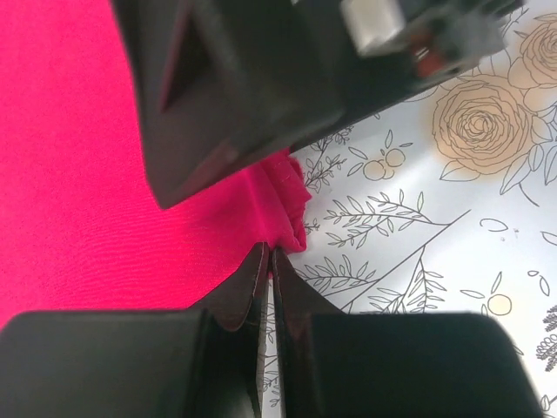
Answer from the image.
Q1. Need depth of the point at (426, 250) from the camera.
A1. 14.8cm

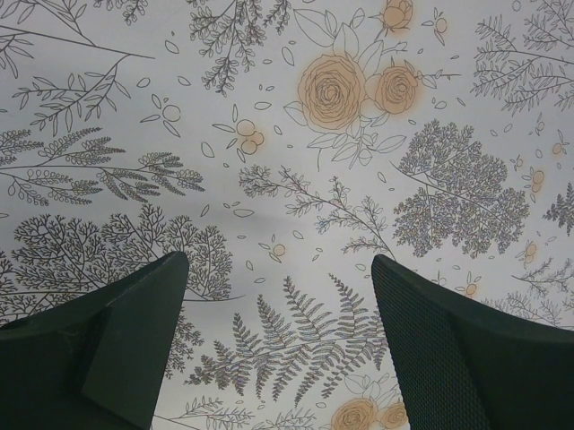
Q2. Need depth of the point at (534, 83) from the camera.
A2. 23.0cm

